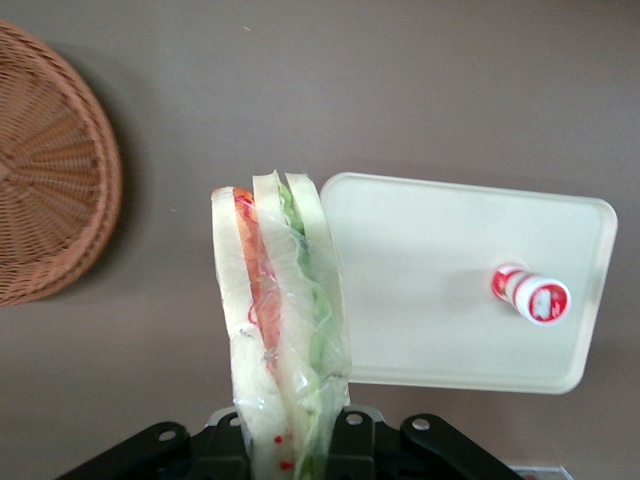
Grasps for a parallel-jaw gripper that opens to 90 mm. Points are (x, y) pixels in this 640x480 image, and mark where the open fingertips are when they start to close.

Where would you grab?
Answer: [[515, 321], [549, 267]]

